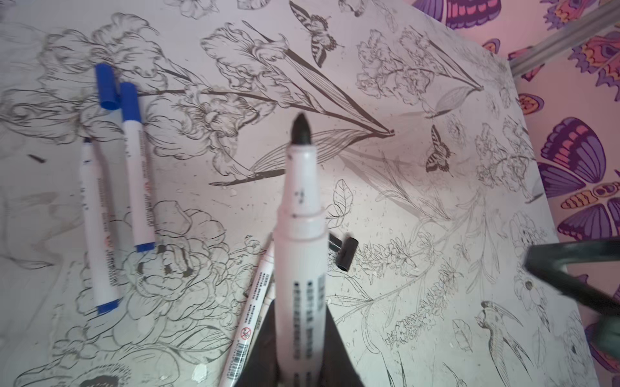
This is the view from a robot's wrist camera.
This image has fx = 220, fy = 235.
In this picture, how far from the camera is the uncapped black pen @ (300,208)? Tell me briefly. It's roughly 2.2 in from the lens.
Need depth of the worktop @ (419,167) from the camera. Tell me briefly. I'd estimate 13.4 in.
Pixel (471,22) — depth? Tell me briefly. Somewhere near 19.0 in.
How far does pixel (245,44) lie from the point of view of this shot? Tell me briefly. I'd estimate 10.3 in.
